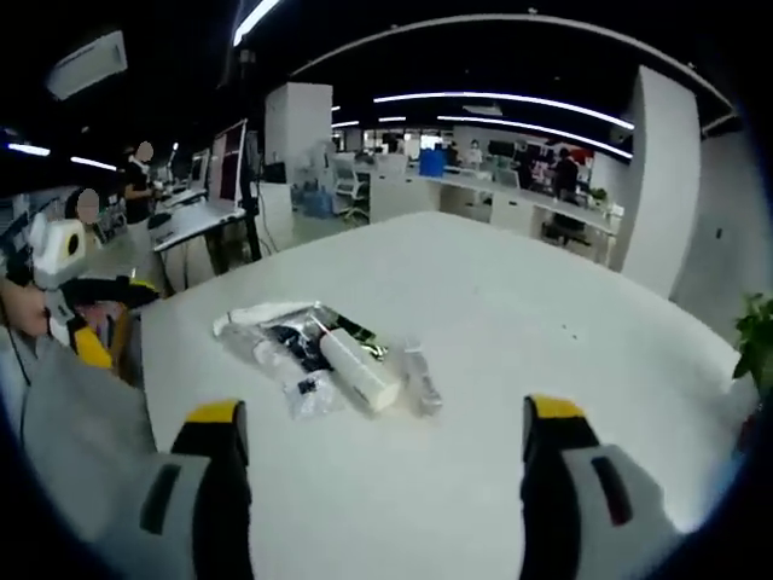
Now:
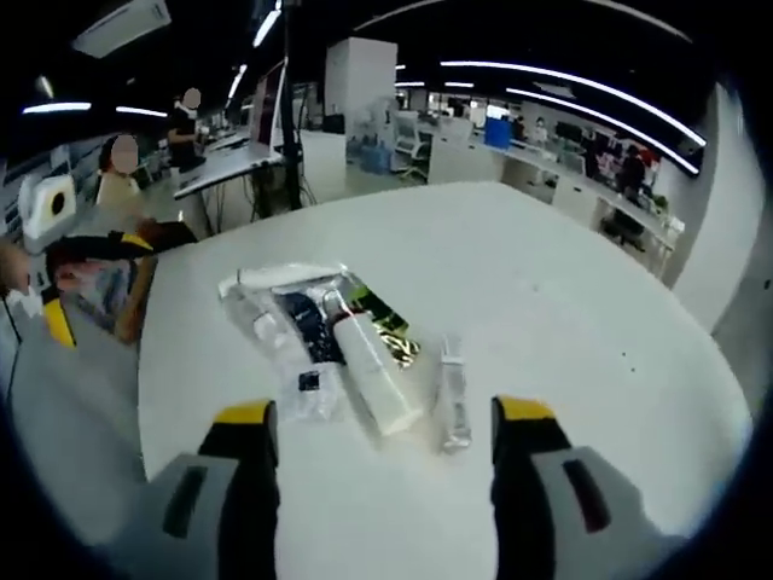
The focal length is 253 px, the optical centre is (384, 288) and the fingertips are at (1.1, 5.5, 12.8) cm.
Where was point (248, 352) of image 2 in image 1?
[250, 374]
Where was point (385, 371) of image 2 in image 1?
[365, 367]
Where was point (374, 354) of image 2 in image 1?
[352, 356]
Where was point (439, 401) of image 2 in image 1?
[410, 379]
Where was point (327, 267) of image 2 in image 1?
[301, 302]
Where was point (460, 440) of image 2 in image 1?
[433, 401]
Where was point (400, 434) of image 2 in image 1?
[387, 408]
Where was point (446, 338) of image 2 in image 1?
[406, 337]
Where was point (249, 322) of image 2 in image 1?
[248, 350]
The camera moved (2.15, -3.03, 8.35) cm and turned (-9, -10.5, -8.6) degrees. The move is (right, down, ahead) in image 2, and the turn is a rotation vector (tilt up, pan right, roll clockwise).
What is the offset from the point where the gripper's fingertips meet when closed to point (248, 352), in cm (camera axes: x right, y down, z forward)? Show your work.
In image 1: (250, 374)
Lens distortion: too large to triangulate
Depth ~ 25.5 cm
Right of the camera ~ -15.7 cm
Down from the camera ~ 7.4 cm
From the fingertips = (right, down, depth) - fingertips = (-15.7, 7.4, 25.5) - (1.1, 5.5, 12.8) = (-16.8, 1.9, 12.7) cm
Between the fingers? no
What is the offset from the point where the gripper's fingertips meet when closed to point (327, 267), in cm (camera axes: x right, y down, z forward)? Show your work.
In image 1: (301, 302)
Lens distortion: too large to triangulate
Depth ~ 36.2 cm
Right of the camera = (x - centre x) * depth / focal length = (327 - 384) * 36.2 / 253 = -8.2 cm
Down from the camera = (y - centre y) * depth / focal length = (267 - 288) * 36.2 / 253 = -3.0 cm
From the fingertips = (right, down, depth) - fingertips = (-8.2, -3.0, 36.2) - (1.1, 5.5, 12.8) = (-9.3, -8.5, 23.4) cm
Between the fingers? no
